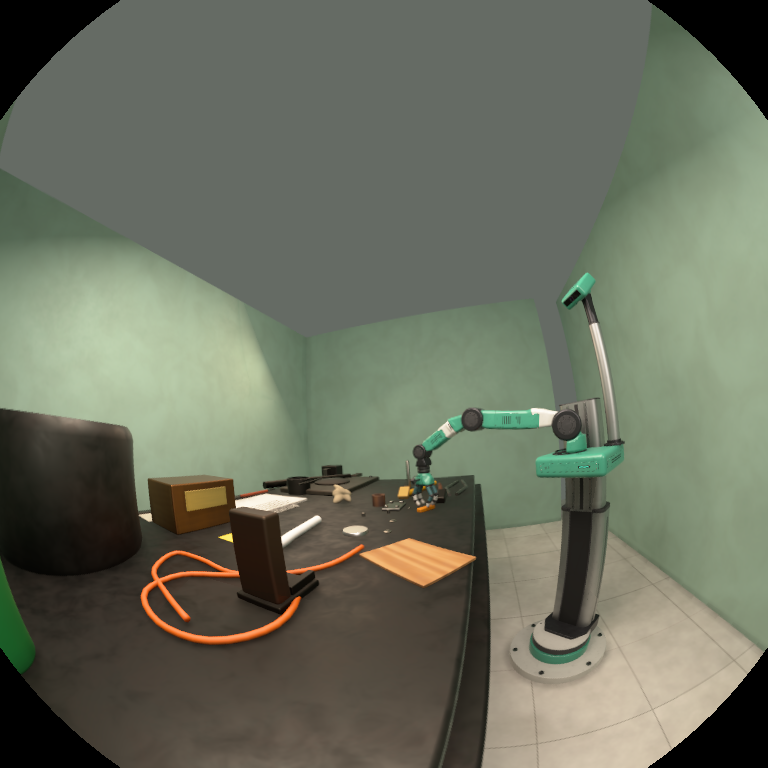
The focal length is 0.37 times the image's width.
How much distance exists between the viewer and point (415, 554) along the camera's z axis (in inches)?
27.75

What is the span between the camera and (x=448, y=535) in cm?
85.7

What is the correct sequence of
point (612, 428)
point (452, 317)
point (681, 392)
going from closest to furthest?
point (612, 428), point (681, 392), point (452, 317)

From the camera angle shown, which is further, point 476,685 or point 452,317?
point 452,317

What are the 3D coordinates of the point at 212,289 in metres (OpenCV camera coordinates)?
(-1.628, -0.897, 2.218)

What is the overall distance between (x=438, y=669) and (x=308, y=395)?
358.7 cm

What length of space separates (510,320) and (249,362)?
293.4cm

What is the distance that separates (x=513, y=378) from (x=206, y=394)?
3078 millimetres

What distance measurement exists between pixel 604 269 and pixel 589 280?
4.440ft

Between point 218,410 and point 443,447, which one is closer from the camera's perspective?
point 218,410

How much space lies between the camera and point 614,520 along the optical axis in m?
1.705

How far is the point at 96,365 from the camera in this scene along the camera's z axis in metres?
1.131

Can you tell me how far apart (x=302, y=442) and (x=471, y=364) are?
7.474ft

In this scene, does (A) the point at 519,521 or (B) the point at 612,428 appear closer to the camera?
(B) the point at 612,428

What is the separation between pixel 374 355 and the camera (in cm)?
345.0

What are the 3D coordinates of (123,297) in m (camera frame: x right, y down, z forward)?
(-1.869, -0.621, 1.327)

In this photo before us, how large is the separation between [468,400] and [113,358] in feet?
10.784

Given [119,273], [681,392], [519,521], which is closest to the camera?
[681,392]

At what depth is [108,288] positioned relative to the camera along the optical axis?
3.915ft

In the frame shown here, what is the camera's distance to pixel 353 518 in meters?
1.169

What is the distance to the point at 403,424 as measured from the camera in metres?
3.193

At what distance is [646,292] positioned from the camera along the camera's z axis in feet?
3.804

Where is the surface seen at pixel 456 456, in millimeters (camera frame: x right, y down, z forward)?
(796, 796, 2944)
